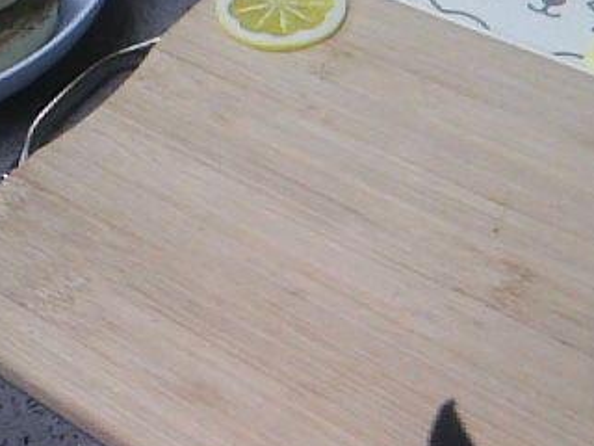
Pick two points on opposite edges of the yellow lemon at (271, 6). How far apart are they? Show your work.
True size ≈ 5.7 cm
Edges: (218, 6), (346, 6)
Apparent size = 346 - 218 = 128 px
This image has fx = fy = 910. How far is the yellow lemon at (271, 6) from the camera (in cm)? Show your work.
Depth = focal length × true size / apparent size = 910 × 5.7 / 128 = 40.5 cm
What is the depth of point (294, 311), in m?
0.317
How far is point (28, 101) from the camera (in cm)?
40.9
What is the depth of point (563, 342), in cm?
30.7
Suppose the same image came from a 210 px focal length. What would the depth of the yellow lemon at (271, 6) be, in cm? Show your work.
Depth = focal length × true size / apparent size = 210 × 5.7 / 128 = 9.4 cm
